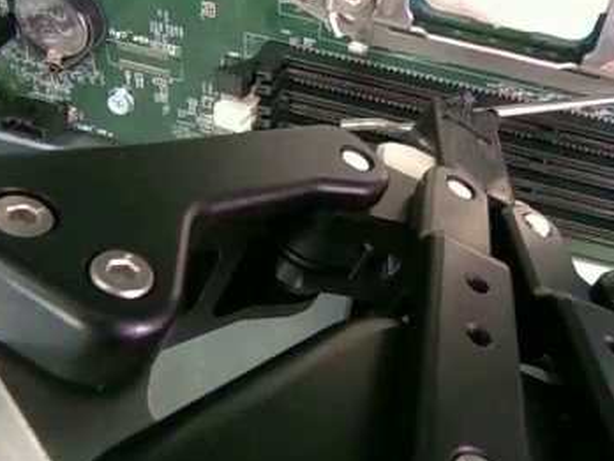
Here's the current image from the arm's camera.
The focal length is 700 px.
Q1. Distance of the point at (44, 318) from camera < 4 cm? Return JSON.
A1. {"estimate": false}

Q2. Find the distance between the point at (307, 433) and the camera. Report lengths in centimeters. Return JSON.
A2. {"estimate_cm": 7.0}

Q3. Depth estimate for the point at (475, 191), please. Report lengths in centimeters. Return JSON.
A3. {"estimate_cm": 11.9}

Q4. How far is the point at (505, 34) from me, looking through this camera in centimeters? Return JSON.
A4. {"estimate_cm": 15.6}

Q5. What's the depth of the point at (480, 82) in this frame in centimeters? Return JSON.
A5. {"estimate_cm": 16.8}

